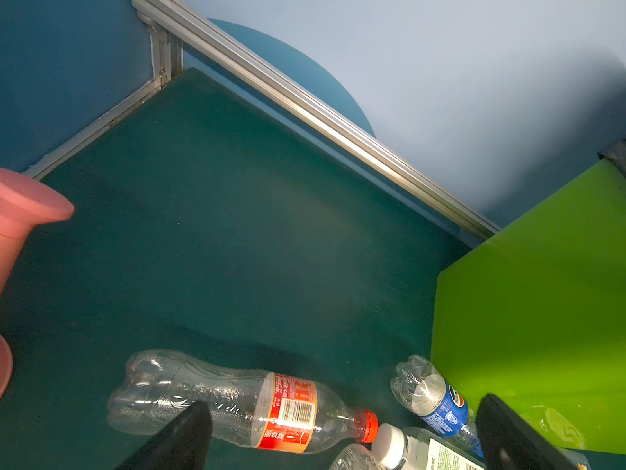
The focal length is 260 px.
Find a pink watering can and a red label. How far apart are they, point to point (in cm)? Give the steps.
Pink watering can: at (29, 204), depth ≈ 16.3 cm
Red label: at (293, 408), depth ≈ 23.1 cm
Gap in the image plane ≈ 21.7 cm
Depth gap = 23.1 − 16.3 = 6.8 cm
Distance = √(gap in the image plane² + depth gap²) = √(21.7² + 6.8²) = 22.7 cm
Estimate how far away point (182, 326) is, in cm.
27.8
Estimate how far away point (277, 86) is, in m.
0.394
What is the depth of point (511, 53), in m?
0.344
